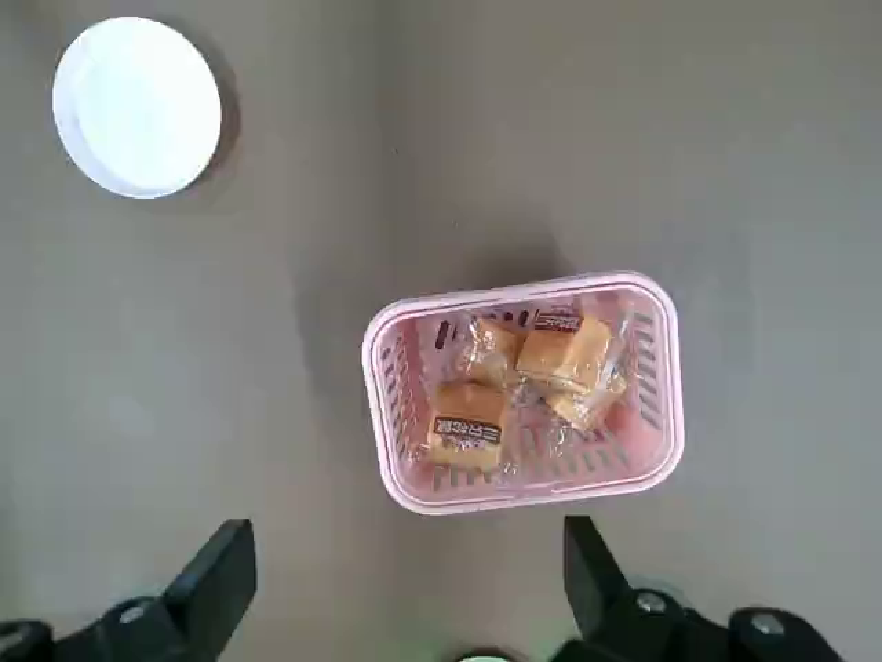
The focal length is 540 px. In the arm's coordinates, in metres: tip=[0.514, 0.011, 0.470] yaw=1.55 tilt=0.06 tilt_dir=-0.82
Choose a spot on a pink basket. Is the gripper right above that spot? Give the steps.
Pink basket: at (379, 402)
Spot straight below the gripper: (452, 318)
Gap right in the picture ≈ -0.061 m
Gap up in the picture ≈ -0.054 m
Picture right, in the arm's axes = (cos(yaw), sin(yaw)) = (cos(1.55), sin(1.55)) = (0.021, 1.000)
Picture up, in the arm's axes = (-sin(yaw), cos(yaw)) = (-1.000, 0.021)
Move = gap right * picture right + gap up * picture up = -0.061 * (0.021, 1.000) + (-0.054) * (-1.000, 0.021) = (0.053, -0.062) m
Goal = tip + move = (0.514, 0.011) + (0.053, -0.062) = (0.567, -0.051) m
Distance to move = sqrt(0.053^2 + (-0.062)^2) = 0.082 m
Lined up (within 0.02 m)? 0.082 >= 0.02, so no
